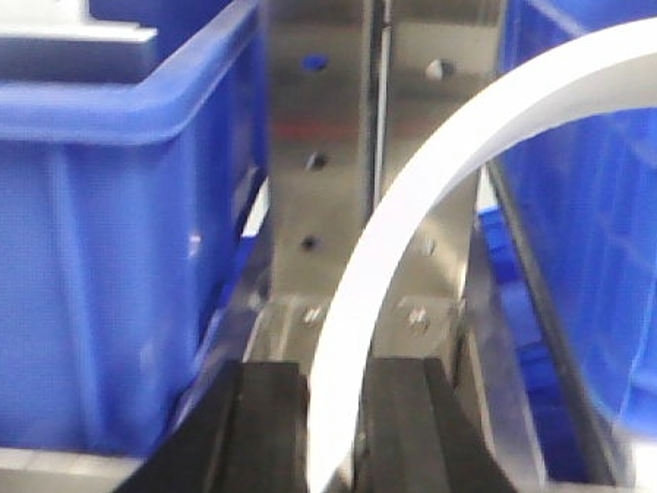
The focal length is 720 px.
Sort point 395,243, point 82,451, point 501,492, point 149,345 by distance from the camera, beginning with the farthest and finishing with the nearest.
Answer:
point 82,451 → point 149,345 → point 395,243 → point 501,492

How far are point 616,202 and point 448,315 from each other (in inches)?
4.00

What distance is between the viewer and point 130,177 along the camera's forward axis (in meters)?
0.274

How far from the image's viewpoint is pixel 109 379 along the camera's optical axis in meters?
0.322

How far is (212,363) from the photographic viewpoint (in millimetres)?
360

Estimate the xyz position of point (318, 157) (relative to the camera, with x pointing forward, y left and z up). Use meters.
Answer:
(0.348, 0.005, 0.043)

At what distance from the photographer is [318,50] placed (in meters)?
0.315

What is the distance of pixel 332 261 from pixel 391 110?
8.7 centimetres

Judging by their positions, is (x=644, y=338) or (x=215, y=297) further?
(x=215, y=297)

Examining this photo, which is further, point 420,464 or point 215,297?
point 215,297

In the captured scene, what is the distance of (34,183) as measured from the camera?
0.894 feet

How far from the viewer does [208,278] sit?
0.361 m

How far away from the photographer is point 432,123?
33.1 cm

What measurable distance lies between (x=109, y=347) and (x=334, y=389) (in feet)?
0.762

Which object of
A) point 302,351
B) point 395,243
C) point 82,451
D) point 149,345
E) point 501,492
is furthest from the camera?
point 302,351

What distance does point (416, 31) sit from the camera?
30.8 centimetres

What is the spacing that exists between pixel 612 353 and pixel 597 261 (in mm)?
51

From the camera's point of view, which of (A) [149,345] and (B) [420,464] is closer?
(B) [420,464]

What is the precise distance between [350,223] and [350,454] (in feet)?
0.878

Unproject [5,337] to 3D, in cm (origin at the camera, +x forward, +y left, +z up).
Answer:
(30.8, 13.6, -3.8)

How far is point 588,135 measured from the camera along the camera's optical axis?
40.7 cm

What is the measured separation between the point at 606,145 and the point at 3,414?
1.046 ft

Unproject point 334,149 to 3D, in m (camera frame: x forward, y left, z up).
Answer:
(0.342, -0.003, 0.046)
